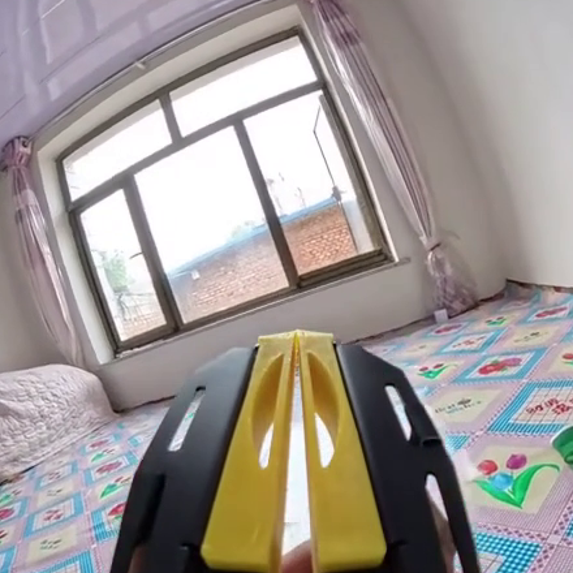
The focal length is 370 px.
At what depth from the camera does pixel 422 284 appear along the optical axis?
6.979 ft

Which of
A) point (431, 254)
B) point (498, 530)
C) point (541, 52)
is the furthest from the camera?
point (431, 254)

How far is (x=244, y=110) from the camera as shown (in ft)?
8.239

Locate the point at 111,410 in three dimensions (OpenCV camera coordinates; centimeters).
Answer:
(-128.6, 85.9, 239.6)

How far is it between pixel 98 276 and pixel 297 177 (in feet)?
5.572

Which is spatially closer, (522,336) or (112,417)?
(522,336)

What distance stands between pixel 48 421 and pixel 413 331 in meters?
2.273

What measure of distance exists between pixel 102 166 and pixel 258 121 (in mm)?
1291

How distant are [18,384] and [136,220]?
1.411m

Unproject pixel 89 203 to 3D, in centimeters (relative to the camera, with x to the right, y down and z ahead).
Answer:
(-156.4, -69.9, 270.8)

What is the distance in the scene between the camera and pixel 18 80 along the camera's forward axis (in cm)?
193.8

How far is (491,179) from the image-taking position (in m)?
1.886

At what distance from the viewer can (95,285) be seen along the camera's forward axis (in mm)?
2721

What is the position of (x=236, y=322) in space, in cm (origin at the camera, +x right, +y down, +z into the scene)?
(-31.9, 21.9, 230.3)

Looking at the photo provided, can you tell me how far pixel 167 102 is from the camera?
2.603 m

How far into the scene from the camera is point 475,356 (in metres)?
1.235

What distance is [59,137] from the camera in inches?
101.09

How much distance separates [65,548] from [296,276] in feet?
6.537

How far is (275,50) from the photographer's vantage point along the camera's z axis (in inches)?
97.52

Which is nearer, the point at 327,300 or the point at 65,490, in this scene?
the point at 65,490

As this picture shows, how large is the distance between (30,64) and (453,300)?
305.3cm

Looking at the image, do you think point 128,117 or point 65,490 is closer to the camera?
point 65,490

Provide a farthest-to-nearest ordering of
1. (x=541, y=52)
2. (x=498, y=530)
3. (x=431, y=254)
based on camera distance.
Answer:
(x=431, y=254), (x=541, y=52), (x=498, y=530)
